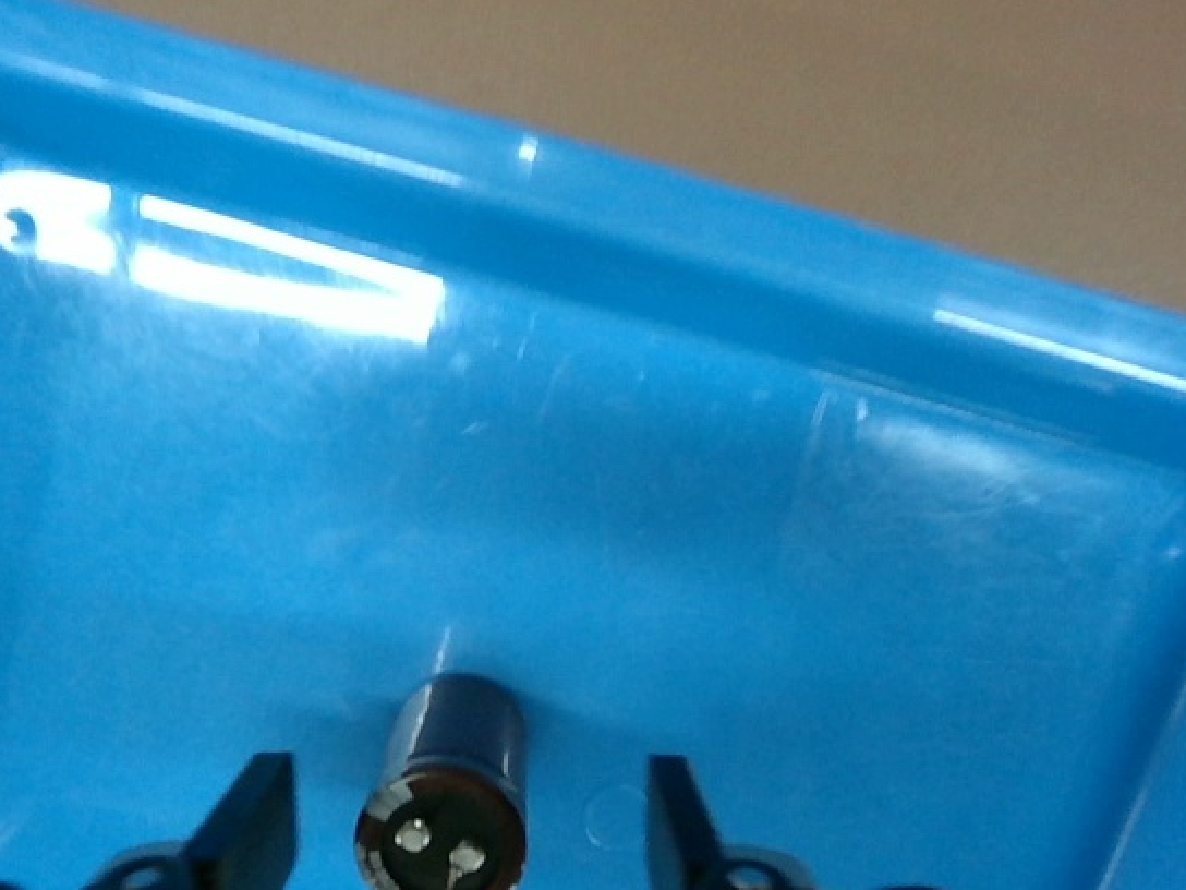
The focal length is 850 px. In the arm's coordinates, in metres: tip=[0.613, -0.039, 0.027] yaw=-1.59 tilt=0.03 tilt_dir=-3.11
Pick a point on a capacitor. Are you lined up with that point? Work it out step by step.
Capacitor: pixel (439, 832)
Going straight down, the gripper lands at: (468, 822)
Gap right in the image ≈ -0.004 m
Gap up in the image ≈ 0.006 m
Image right, in the arm's axes = (cos(yaw), sin(yaw)) = (cos(-1.59), sin(-1.59)) = (-0.019, -1.000)
Image up, in the arm's axes = (-sin(yaw), cos(yaw)) = (1.000, -0.019)
Move = gap right · image right + gap up · image up = -0.004 · (-0.019, -1.000) + 0.006 · (1.000, -0.019) = (0.006, 0.004) m
Target = tip + move = (0.613, -0.039) + (0.006, 0.004) = (0.619, -0.035) m
Distance to move = √(0.006² + 0.004²) = 0.007 m
Lined up (within 0.02 m)? 0.007 < 0.02, so yes
